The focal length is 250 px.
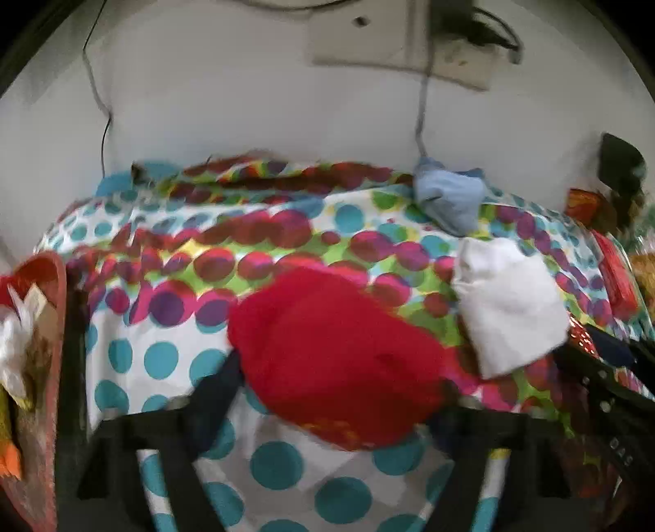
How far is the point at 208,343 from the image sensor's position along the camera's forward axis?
0.421 feet

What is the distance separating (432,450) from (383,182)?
20.2 centimetres

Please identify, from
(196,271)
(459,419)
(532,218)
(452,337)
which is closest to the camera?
(459,419)

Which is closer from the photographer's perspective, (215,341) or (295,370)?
(295,370)

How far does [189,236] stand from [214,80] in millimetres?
162

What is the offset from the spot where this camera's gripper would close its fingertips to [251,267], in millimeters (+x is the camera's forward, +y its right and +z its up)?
(33, -47, 45)

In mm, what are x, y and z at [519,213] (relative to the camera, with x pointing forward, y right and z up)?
(180, 188, 66)

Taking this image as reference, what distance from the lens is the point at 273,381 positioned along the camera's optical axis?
0.085 meters

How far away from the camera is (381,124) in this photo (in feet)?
0.673

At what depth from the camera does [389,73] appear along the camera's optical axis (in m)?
0.162

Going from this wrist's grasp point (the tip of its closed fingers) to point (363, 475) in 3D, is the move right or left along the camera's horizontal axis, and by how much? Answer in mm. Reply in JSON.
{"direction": "right", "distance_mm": 18}

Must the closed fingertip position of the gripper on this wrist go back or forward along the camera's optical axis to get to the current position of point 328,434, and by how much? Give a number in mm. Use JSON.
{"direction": "back", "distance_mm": 43}

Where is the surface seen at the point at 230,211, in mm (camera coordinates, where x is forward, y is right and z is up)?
(203, -81, 61)

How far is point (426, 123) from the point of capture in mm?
197

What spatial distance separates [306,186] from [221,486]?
226 millimetres

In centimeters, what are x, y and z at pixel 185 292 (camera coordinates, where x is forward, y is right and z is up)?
(14.7, -9.0, -0.7)

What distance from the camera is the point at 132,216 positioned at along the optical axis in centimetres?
20.0

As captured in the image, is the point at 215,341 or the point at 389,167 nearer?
the point at 215,341

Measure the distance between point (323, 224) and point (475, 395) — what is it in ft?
0.504

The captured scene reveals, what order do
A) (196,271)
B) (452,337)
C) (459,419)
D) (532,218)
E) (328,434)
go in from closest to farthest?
(459,419) → (328,434) → (452,337) → (196,271) → (532,218)

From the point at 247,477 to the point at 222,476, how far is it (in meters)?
0.012

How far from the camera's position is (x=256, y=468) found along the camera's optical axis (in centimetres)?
8.9

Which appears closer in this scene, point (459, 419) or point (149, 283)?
point (459, 419)

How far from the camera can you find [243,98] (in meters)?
0.189

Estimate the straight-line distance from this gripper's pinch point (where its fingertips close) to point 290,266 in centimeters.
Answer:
6.0

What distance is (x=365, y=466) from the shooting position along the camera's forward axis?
0.090 m

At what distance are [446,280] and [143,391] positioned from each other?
0.202 metres
